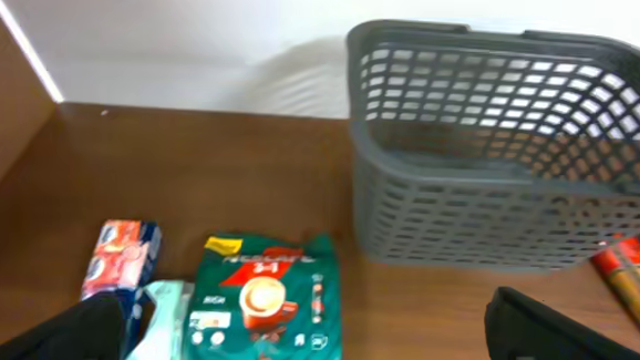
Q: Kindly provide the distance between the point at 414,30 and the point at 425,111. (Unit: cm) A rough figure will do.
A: About 15 cm apart.
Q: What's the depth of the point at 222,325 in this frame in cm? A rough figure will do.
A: The camera is 45 cm from the point at 222,325.
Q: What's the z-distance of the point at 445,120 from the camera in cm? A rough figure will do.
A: It's about 65 cm away.
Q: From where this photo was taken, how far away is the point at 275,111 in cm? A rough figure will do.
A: It's about 79 cm away.
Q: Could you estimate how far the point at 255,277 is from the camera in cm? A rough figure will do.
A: It's about 48 cm away.
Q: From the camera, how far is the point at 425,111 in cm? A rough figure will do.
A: About 63 cm from the camera.
